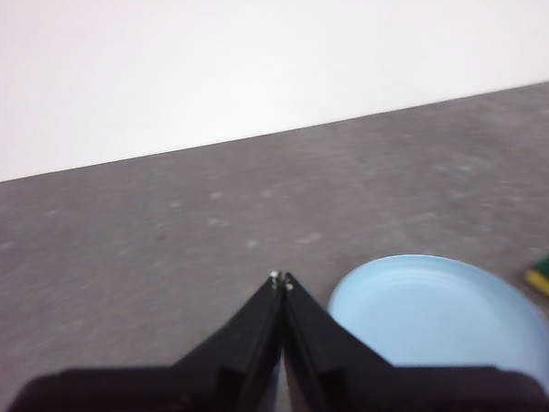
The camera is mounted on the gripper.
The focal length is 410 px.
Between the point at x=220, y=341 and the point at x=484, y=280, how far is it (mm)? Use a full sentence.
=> Measured point to point, the point at x=484, y=280 and the point at x=220, y=341 are 439 mm apart.
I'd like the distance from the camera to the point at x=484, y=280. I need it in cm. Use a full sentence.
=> The point at x=484, y=280 sits 45.2 cm from the camera.
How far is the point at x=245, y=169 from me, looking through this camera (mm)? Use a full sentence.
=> Measured from the camera, the point at x=245, y=169 is 735 mm away.
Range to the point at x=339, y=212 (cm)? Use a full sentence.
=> Seen from the camera, the point at x=339, y=212 lies at a depth of 60.6 cm.
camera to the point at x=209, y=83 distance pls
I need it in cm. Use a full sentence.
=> The camera is separated from the point at x=209, y=83 by 76.5 cm.
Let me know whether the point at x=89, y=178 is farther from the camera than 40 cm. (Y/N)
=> Y.
